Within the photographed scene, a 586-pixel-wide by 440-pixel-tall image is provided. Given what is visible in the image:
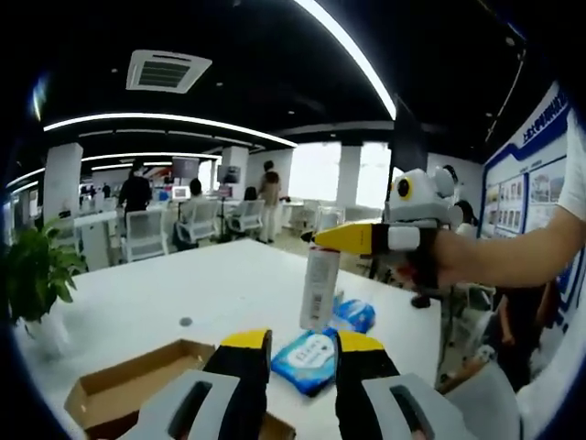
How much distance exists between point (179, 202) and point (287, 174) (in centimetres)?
360.3

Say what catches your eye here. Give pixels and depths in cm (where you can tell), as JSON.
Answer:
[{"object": "blue soft wipes pack", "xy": [309, 356], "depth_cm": 34.5}, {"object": "open cardboard box", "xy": [129, 395]}, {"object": "plant", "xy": [32, 275]}, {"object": "white table", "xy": [183, 293], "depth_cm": 56.1}]

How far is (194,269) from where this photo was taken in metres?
0.753

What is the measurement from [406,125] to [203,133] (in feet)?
17.748

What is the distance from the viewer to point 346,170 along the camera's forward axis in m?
4.724

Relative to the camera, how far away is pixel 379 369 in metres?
0.062

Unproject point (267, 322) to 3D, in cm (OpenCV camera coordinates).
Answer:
(-9.6, 22.5, 50.2)

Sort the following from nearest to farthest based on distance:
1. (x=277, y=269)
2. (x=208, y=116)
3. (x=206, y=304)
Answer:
(x=206, y=304) → (x=277, y=269) → (x=208, y=116)

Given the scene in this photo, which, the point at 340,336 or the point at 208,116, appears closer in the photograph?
the point at 340,336

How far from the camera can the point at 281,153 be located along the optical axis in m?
5.638

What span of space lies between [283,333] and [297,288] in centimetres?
25.7

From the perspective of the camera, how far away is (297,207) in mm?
4983

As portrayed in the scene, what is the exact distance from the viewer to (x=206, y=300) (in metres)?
0.553

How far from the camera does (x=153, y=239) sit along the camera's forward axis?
1.631 metres

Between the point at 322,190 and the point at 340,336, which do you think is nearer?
the point at 340,336

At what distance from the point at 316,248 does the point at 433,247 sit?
0.471ft

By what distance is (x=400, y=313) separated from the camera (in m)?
0.568

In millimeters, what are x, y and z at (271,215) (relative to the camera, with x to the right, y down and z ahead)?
(-616, -503, 3809)
